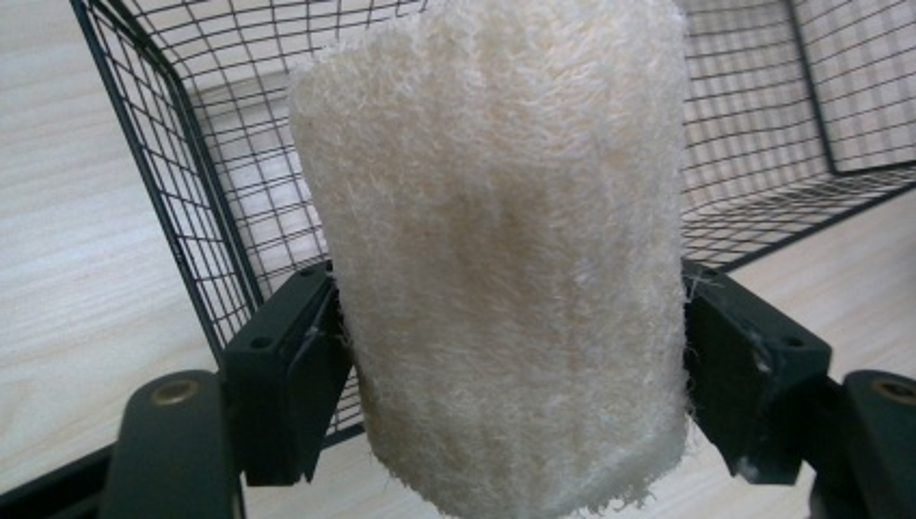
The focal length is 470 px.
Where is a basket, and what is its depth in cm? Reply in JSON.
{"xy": [800, 107], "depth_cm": 30.3}
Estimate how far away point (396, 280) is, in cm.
6.7
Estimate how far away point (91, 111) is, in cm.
19.2
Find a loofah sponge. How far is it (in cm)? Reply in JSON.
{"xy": [487, 120], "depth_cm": 5.6}
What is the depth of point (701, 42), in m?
0.282
